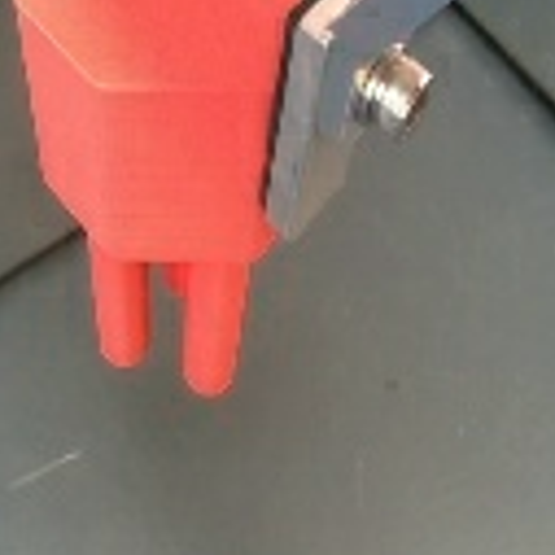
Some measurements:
### Which is more close to camera, the spot at (487, 268) or the spot at (316, 461)?
The spot at (316, 461).

### The spot at (386, 220) — depth? Give it in cm.
33.6 centimetres.

### For my depth test, please say which of the spot at (412, 176) and the spot at (255, 382) is the farther object.
The spot at (412, 176).

### Distance, the spot at (316, 461) to the spot at (2, 242)? Give it in cm.
15.1 centimetres.

### Now find how far the spot at (255, 382) is from the spot at (386, 220). Give it in cm.
9.1 centimetres.

### how far is the spot at (548, 439) from the spot at (487, 268) in real life
Give it in cm.
6.2 centimetres.

